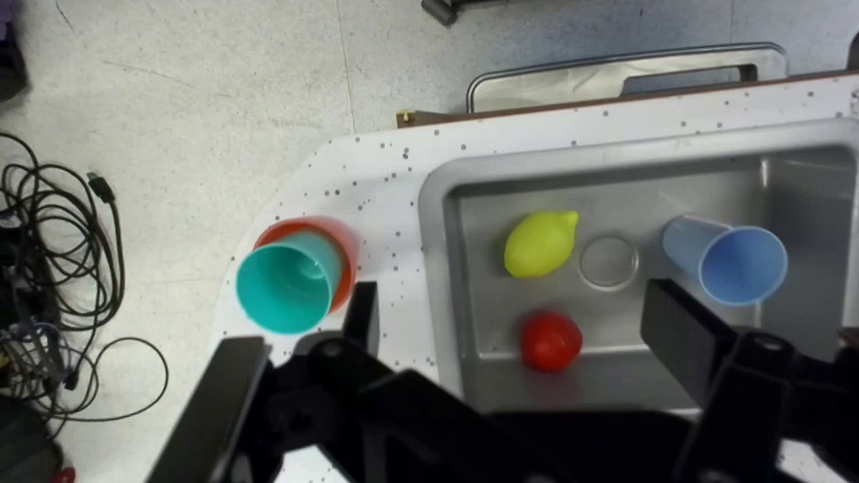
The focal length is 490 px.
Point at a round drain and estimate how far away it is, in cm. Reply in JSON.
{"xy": [609, 255], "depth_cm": 34.8}
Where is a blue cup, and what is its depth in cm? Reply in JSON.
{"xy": [732, 257], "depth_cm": 27.8}
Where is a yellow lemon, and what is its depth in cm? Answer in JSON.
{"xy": [538, 249], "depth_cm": 33.3}
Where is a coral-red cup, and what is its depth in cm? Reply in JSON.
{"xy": [326, 225], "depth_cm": 27.2}
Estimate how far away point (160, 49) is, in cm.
83.6
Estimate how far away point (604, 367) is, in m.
0.351
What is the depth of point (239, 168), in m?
0.871
